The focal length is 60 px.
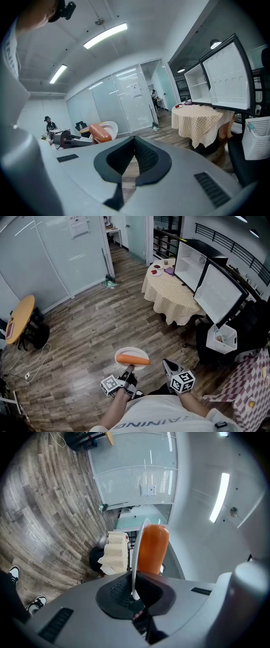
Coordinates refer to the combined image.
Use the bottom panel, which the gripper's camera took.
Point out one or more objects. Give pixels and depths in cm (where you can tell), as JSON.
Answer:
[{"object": "orange food", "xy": [153, 547], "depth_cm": 10.1}, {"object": "plate", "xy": [135, 546]}]

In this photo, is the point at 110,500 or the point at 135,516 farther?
the point at 135,516

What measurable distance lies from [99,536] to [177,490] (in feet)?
8.241

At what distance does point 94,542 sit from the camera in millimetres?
1182

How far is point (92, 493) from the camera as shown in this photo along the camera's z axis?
3.641 ft

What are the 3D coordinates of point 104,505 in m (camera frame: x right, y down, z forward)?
(-0.855, -0.989, 1.590)

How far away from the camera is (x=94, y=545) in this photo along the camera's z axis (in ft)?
3.835

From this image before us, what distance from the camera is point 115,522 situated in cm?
275.5

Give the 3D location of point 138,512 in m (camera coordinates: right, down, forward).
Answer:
(0.219, -1.443, 3.184)

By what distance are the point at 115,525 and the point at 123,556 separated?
7.067ft

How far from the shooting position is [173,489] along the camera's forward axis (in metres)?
1.390

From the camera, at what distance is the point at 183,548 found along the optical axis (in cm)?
168.9

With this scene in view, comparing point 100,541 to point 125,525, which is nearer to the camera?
point 100,541

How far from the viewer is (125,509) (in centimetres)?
369.6

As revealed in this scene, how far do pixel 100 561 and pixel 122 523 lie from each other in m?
2.157

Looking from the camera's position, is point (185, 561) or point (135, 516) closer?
point (185, 561)

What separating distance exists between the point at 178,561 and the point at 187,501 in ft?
6.366

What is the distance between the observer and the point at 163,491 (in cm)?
144.9
